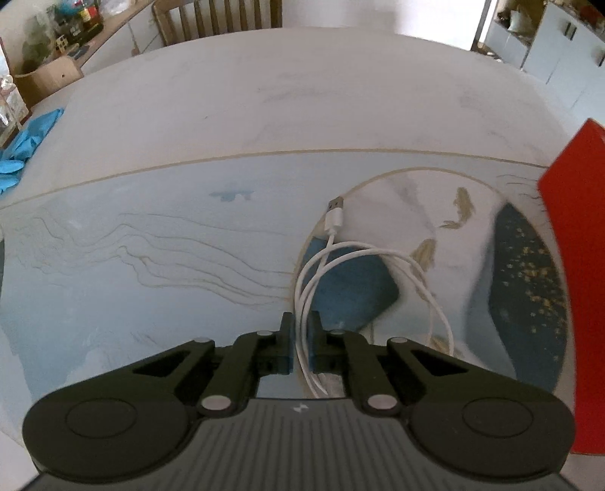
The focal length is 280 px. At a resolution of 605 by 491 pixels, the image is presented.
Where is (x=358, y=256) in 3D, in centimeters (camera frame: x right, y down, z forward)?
(4.1, 0.3, 19.4)

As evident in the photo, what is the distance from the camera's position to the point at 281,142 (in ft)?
0.792

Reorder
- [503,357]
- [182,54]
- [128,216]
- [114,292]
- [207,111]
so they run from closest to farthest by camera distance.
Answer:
[503,357]
[114,292]
[128,216]
[207,111]
[182,54]

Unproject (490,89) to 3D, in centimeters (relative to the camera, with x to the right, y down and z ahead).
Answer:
(28.2, -24.2, 29.6)

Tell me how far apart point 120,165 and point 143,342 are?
18.6 centimetres

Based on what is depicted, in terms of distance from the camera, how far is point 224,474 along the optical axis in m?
0.037

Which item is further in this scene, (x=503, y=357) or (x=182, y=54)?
(x=182, y=54)

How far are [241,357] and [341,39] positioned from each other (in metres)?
0.444

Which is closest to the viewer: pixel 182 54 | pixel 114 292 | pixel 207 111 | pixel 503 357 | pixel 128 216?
pixel 503 357

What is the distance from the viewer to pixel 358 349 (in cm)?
8.8

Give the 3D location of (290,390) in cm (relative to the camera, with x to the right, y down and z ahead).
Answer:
(-0.6, 8.3, 15.6)

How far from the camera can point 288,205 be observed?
0.700ft

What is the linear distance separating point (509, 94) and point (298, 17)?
2.880 ft

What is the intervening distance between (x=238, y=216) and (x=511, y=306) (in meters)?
0.226

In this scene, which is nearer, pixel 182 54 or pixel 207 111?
pixel 207 111

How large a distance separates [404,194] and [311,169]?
79 millimetres

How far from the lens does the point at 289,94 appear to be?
0.896 ft

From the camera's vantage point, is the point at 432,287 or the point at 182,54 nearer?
the point at 432,287

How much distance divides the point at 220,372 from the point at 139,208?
200 millimetres

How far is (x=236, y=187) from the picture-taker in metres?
0.221

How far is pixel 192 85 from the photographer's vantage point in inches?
11.48

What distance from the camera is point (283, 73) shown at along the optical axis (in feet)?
0.960

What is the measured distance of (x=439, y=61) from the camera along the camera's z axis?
0.318 meters
